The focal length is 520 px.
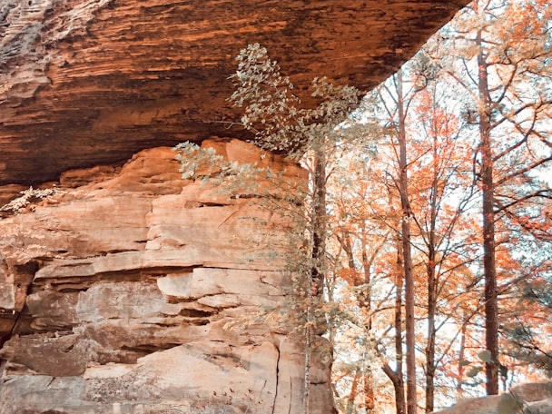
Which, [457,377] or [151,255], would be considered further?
[457,377]

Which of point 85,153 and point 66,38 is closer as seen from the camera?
point 66,38

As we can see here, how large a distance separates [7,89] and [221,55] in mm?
3774

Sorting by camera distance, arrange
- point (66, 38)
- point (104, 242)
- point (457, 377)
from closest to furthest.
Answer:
point (66, 38) → point (104, 242) → point (457, 377)

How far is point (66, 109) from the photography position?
874cm

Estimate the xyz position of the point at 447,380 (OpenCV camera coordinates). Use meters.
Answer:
(4.43, 4.51, 13.68)

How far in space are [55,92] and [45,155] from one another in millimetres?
1800

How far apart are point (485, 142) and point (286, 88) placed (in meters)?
5.07

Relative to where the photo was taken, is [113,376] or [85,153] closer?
[113,376]

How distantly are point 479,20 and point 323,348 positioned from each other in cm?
802

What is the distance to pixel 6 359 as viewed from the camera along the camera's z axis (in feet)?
29.2

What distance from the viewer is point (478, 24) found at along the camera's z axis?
36.0 ft

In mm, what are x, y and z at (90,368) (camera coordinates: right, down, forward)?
(-3030, 2626, 8463)

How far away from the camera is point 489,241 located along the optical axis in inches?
396

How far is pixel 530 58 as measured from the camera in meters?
10.4

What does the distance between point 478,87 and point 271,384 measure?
7828 millimetres

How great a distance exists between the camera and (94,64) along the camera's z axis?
796 centimetres

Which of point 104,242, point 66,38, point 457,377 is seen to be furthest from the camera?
point 457,377

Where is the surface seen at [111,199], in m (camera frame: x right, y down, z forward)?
(-3.01, -0.14, 9.47)

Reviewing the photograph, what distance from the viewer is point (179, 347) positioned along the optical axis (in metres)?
8.36

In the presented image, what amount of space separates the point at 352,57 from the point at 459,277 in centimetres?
652

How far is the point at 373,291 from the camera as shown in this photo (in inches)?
454

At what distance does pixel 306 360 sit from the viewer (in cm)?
644
